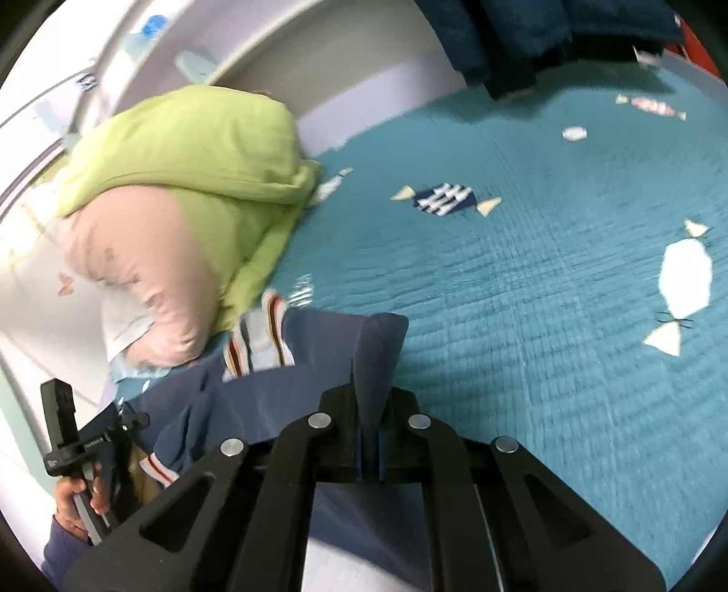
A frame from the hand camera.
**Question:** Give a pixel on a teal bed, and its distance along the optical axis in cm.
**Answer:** [523, 273], 25.4 cm

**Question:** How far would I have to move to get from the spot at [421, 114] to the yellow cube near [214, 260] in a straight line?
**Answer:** not in frame

